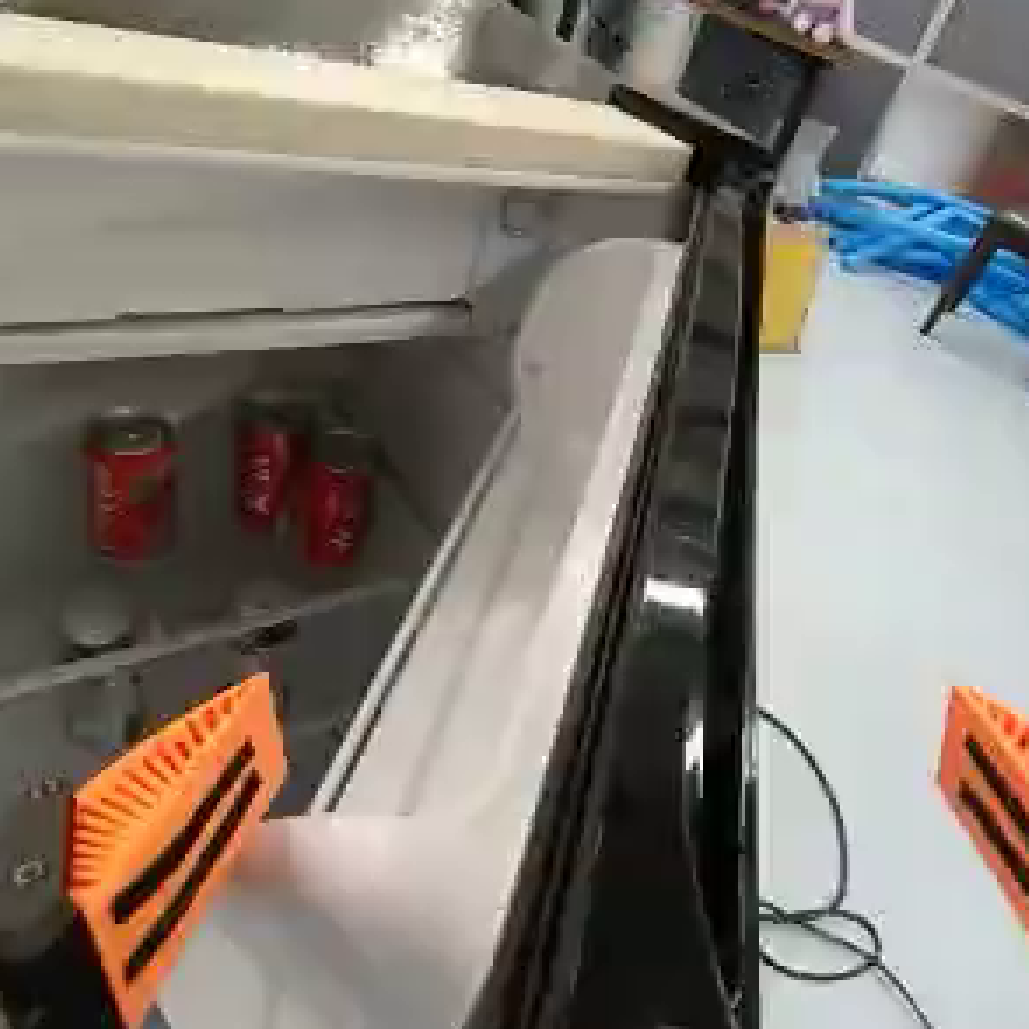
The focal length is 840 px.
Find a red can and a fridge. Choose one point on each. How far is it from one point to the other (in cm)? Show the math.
Red can: at (131, 446), depth: about 57.2 cm
Fridge: at (264, 106), depth: about 30.4 cm
Offset in the image plane: about 22.6 cm
Depth offset = 57.2 - 30.4 = 26.8 cm
Straight-line distance = sqrt(offset in the image plane^2 + depth offset^2) = sqrt(22.6^2 + 26.8^2) = 35.1 cm
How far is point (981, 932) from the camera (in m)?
1.124
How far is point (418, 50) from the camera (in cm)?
41.1
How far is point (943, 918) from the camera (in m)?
1.120
